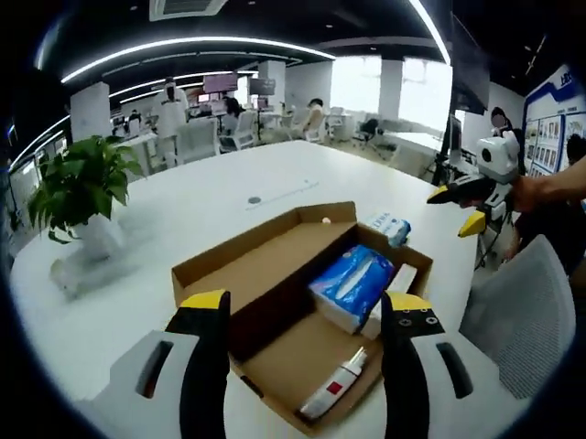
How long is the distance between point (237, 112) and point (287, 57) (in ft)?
14.21

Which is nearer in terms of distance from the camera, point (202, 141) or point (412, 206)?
point (412, 206)

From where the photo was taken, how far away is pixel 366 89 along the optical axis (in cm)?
434.5

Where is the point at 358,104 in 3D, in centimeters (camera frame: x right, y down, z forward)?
(160.9, -304.8, 471.5)

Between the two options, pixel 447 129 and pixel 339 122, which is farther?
pixel 339 122

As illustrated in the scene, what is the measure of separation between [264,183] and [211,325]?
2.064 ft

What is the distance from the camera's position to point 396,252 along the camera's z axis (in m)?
0.29

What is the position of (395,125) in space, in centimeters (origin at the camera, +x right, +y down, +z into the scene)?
(237.2, -220.4, 416.4)

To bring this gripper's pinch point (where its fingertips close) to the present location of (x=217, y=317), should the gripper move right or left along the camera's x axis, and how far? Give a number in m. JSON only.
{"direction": "left", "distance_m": 0.037}

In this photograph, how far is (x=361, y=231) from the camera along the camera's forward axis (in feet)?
1.09

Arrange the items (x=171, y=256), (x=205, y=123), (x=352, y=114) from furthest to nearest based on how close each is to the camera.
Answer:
(x=352, y=114) > (x=205, y=123) > (x=171, y=256)

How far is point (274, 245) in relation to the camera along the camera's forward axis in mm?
363

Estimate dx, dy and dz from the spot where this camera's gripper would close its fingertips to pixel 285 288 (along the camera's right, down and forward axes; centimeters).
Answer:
(-1.8, 4.8, 11.4)

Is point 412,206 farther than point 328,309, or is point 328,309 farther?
point 412,206

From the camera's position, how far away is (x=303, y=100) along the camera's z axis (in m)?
5.92

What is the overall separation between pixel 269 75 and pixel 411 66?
175.90 inches

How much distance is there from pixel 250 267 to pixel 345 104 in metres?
5.89

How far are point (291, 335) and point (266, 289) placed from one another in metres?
0.09

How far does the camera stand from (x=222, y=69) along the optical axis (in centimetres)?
501.7

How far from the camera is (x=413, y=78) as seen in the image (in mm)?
3344

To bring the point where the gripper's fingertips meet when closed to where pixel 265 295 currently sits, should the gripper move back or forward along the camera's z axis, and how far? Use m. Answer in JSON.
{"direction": "forward", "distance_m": 0.091}

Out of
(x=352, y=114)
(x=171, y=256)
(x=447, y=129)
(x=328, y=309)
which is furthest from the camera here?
(x=352, y=114)

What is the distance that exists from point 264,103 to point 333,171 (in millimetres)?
3428

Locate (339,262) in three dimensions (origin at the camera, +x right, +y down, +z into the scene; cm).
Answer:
(6.0, 8.0, 29.8)

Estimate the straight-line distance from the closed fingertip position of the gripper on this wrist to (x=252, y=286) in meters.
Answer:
0.13

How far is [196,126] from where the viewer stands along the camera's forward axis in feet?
5.41

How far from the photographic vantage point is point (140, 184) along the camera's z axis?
0.68 meters
